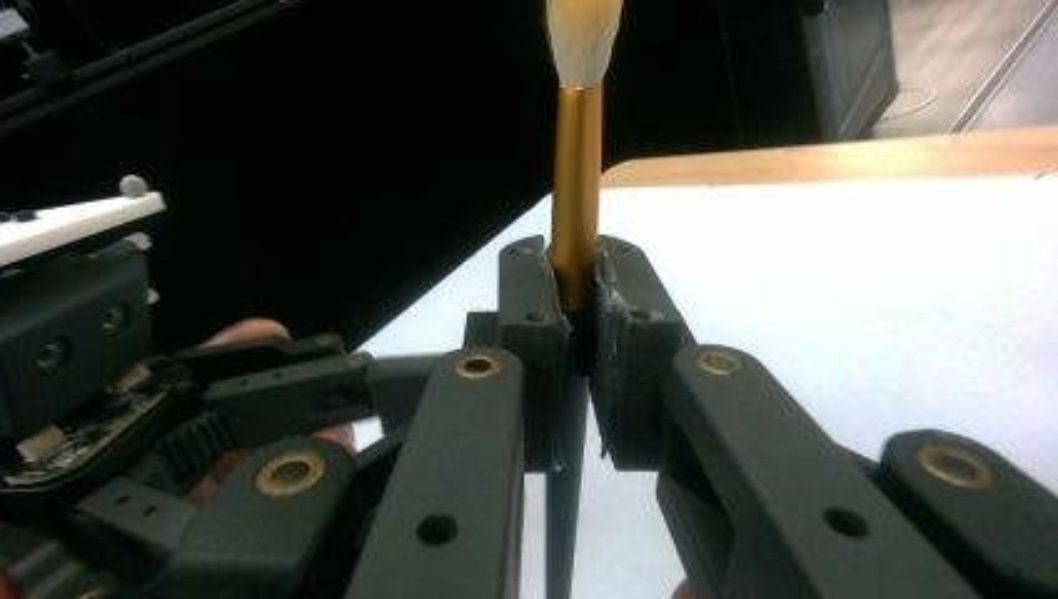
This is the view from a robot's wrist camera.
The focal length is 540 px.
- Camera distance of the gold ferrule? I need it in inches. Roughly is fine.
- The range from the camera to the gold ferrule is 4in.
